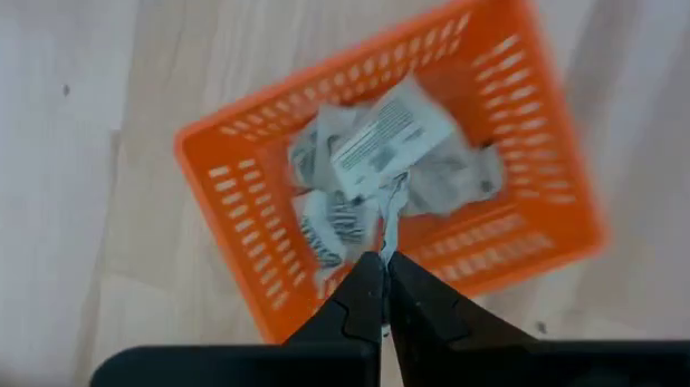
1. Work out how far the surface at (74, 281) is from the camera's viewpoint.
The surface at (74, 281) has a depth from the camera of 0.236 meters.
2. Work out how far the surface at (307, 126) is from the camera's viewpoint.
The surface at (307, 126) has a depth from the camera of 0.201 meters.
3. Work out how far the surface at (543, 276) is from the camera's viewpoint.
The surface at (543, 276) has a depth from the camera of 0.204 meters.
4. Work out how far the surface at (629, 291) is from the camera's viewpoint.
The surface at (629, 291) has a depth from the camera of 0.200 meters.
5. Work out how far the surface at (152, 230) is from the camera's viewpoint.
The surface at (152, 230) has a depth from the camera of 0.224 meters.
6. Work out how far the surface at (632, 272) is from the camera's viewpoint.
The surface at (632, 272) has a depth from the camera of 0.198 meters.
